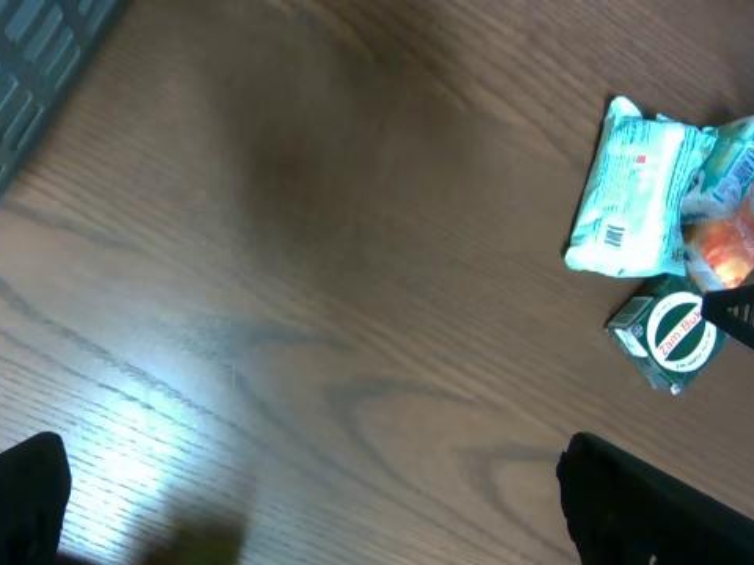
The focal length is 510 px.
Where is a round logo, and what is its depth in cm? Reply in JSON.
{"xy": [680, 336], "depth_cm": 35.4}
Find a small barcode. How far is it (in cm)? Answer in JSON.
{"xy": [743, 171], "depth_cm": 33.1}
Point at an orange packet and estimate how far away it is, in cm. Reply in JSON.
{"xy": [731, 242], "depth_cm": 35.1}
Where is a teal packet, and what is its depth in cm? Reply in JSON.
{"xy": [751, 142], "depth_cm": 33.0}
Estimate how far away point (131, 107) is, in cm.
31.9
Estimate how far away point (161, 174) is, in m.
0.322
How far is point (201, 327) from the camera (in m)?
0.328
